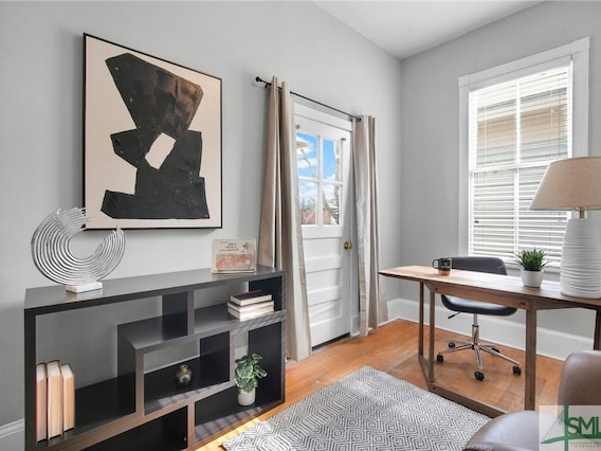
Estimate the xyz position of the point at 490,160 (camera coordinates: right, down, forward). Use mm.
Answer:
(1847, -632, 3046)

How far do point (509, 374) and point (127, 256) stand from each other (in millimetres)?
2766

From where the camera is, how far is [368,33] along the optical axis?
10.5ft

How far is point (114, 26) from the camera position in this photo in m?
1.78

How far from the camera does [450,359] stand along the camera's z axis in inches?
103

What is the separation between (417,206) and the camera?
3584 mm

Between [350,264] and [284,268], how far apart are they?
960 millimetres

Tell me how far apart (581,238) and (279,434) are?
190cm

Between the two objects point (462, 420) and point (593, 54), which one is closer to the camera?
point (462, 420)

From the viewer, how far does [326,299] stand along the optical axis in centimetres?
295

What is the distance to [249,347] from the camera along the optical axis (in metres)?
2.19

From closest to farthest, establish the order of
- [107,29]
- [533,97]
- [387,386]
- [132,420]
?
1. [132,420]
2. [107,29]
3. [387,386]
4. [533,97]

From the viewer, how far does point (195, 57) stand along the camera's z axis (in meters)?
2.09

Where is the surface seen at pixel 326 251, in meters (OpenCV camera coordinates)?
(0.24, 0.24, 2.95)

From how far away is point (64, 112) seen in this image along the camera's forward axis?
1640mm

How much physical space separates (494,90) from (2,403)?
4169 millimetres

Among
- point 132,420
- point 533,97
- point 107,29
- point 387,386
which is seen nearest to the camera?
point 132,420

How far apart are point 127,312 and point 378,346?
2.09m

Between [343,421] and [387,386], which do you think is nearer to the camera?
[343,421]

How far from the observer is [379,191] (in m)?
3.47

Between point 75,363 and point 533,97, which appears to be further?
point 533,97

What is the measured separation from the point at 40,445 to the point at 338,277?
229cm

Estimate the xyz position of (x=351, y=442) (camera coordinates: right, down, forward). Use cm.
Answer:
(27, 113, 166)
